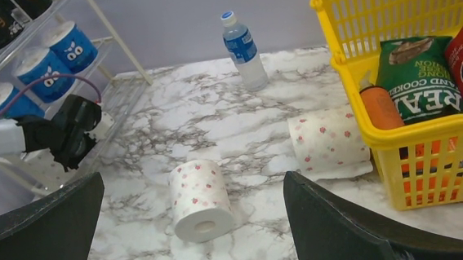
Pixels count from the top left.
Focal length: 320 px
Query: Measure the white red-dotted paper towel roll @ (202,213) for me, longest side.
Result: Measured along its longest side, the white red-dotted paper towel roll @ (202,213) is about 14.9 cm.
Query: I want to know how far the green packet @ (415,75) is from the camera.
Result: Along the camera's viewing axis, the green packet @ (415,75) is 54.6 cm out.
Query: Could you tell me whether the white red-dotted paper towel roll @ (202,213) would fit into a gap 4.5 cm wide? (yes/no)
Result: no
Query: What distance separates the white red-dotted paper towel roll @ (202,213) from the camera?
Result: The camera sees the white red-dotted paper towel roll @ (202,213) at a depth of 54.2 cm.
